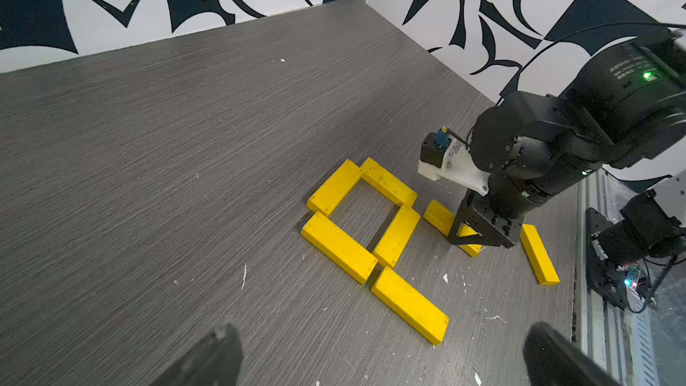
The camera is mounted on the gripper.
The gripper's remaining advance to be level with the top bar at [335, 187] is twenty-seven centimetres.
To grasp the top bar at [335, 187], the jaws have to slide left.
